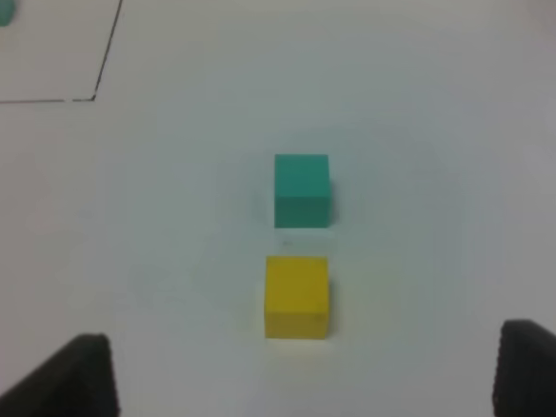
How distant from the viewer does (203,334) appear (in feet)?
1.251

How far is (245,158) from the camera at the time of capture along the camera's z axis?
0.481 metres

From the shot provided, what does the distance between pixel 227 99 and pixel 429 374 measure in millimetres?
294

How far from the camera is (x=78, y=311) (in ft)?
1.281

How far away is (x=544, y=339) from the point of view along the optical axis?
10.7cm

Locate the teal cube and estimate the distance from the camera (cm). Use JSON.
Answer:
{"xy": [303, 190], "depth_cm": 41.2}

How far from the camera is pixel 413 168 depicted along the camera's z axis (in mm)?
477

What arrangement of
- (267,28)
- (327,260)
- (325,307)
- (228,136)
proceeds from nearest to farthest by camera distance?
(325,307)
(327,260)
(228,136)
(267,28)

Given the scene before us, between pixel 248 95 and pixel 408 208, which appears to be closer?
pixel 408 208

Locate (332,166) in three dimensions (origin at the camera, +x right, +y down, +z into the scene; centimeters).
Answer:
(4.5, -3.5, 47.7)

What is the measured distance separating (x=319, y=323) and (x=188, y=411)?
0.311 feet

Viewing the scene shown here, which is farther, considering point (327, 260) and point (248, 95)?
point (248, 95)

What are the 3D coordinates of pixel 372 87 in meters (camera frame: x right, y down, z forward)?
(0.088, -0.113, 0.539)

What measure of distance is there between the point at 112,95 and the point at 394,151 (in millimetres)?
256

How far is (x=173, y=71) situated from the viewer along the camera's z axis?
54.9cm

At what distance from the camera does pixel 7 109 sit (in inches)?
20.18

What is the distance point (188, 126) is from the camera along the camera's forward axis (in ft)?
1.651

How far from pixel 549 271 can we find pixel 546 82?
0.711 feet
